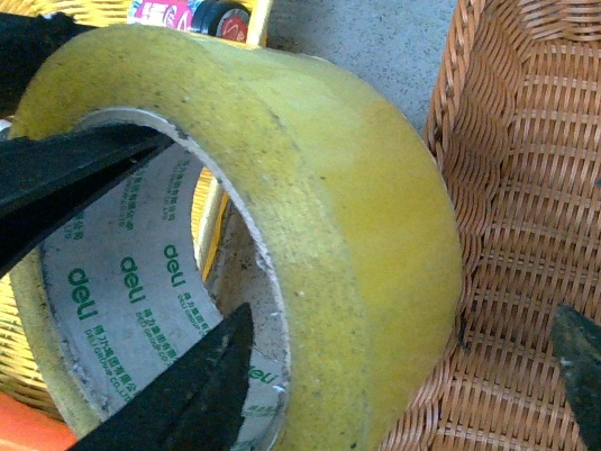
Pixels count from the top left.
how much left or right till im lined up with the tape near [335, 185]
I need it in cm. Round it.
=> Left by 1 centimetre
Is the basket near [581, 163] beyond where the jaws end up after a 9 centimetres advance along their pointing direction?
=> Yes
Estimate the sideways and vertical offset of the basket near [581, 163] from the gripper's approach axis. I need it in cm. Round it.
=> Right by 11 centimetres, down by 3 centimetres
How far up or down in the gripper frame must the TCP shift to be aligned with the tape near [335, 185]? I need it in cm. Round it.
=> Up by 4 centimetres
